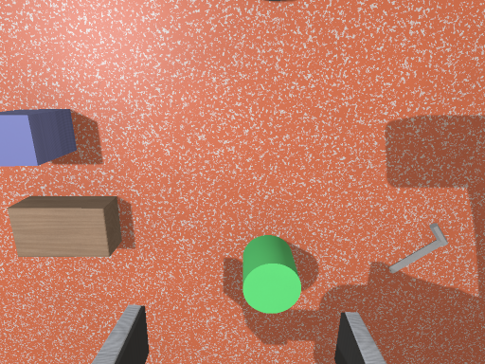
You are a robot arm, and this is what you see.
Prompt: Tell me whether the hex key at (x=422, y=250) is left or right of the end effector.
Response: right

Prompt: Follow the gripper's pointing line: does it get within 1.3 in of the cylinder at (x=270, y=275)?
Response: yes

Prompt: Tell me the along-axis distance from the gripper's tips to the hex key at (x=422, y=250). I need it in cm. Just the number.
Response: 7.3

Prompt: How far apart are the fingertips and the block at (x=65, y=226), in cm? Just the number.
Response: 11.3

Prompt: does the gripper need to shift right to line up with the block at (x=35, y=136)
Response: no

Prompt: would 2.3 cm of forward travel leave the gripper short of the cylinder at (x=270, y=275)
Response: yes

